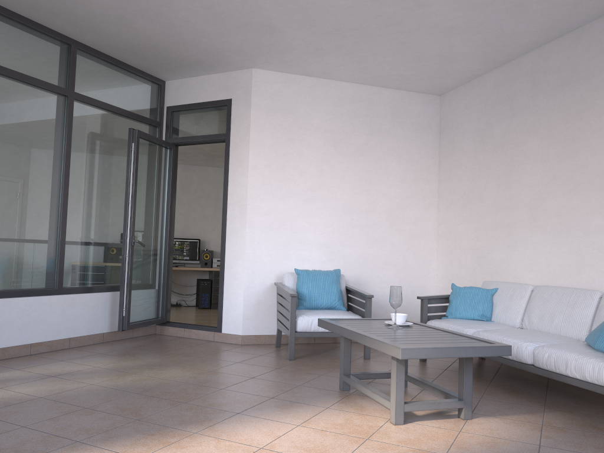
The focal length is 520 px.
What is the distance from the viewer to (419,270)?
239 inches

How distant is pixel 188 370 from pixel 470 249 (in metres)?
3.17

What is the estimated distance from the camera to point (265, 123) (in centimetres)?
556

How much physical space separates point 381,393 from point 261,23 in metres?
3.14

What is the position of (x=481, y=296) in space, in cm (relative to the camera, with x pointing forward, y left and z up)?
(476, -163, -64)

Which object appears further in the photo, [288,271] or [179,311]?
[179,311]

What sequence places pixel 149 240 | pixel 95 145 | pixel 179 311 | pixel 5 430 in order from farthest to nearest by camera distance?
pixel 179 311 > pixel 149 240 > pixel 95 145 > pixel 5 430

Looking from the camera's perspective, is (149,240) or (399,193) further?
(399,193)

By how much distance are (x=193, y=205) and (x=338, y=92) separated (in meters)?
5.03

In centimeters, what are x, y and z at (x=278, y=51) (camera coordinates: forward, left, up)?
(506, 23, 169)

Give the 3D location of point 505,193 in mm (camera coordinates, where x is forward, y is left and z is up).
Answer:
(5072, -1976, 317)

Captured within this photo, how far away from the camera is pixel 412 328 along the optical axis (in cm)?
360

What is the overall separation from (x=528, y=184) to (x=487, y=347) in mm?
2393

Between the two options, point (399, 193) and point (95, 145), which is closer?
point (95, 145)

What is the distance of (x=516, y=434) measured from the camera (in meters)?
2.88

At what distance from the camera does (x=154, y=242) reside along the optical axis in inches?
223

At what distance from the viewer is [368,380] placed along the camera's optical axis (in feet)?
13.2

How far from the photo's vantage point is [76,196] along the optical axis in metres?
5.01

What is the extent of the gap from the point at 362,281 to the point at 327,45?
8.32 ft

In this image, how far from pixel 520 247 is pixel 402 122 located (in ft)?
6.72

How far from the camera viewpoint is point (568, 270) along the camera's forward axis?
14.1 ft

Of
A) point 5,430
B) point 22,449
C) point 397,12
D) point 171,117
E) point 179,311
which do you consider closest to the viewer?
point 22,449

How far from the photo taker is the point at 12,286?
4.42m
